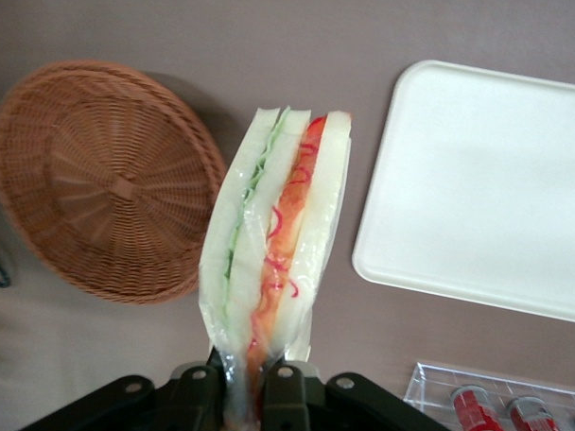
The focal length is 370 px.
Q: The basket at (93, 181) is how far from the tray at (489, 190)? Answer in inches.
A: Just about 18.9in.
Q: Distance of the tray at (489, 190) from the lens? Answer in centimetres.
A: 41.7cm or so.
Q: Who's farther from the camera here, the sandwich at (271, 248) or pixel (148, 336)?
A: The more distant is pixel (148, 336).
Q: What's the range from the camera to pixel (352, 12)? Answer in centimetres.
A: Roughly 37.4cm.
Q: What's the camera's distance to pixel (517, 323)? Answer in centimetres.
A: Roughly 47.7cm from the viewpoint.
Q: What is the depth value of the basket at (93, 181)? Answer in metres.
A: The basket at (93, 181) sits about 0.466m away.
